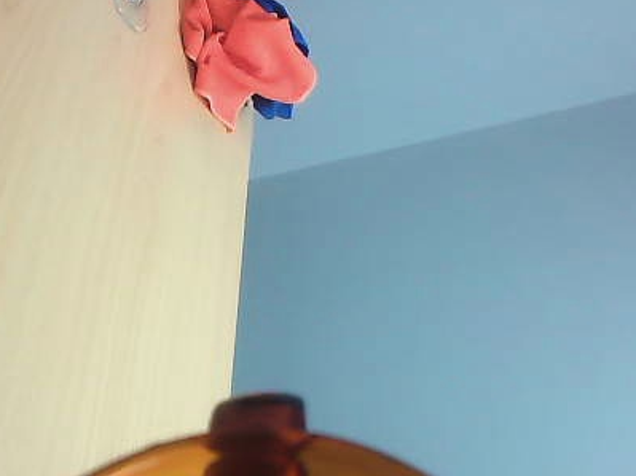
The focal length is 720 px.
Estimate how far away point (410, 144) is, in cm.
240.9
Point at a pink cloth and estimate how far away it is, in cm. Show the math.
Position in the image: (244, 51)
Edges: (196, 68), (282, 19)
Apparent size = sqrt((282 - 196)^2 + (68 - 19)^2) = 99 px
Real size ≈ 10.6 cm
Distance from the camera = focal length * real size / apparent size = 720 * 10.6 / 99 = 77.1 cm
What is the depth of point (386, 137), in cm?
239.5
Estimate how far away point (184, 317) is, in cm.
66.5
